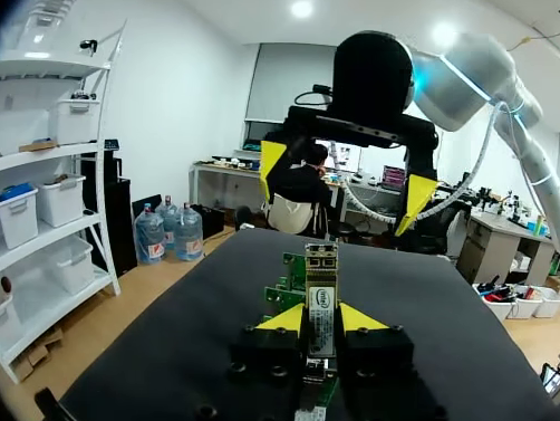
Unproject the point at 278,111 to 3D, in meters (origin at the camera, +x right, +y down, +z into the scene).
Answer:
(-0.062, -1.389, 3.100)

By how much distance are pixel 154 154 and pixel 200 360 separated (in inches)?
91.07

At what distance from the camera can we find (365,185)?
238.0 centimetres

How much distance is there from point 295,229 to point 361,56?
5.816 ft

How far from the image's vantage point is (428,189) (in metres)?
0.13

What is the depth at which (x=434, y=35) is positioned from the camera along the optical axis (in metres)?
1.54

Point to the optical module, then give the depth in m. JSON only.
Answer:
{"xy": [320, 304], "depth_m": 0.108}

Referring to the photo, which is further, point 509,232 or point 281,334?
point 509,232

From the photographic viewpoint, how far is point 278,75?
2.98 meters

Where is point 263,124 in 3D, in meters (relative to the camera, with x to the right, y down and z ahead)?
(-0.269, -1.262, 3.312)

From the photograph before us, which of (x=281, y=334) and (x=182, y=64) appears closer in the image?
(x=281, y=334)

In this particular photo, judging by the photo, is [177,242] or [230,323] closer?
[230,323]

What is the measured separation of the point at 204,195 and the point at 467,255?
3122 millimetres

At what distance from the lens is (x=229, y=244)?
63.0cm

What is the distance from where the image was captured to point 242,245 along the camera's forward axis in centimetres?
63.8

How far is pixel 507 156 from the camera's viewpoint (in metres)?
1.99

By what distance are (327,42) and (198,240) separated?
2.86 meters

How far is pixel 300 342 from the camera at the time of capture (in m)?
0.08
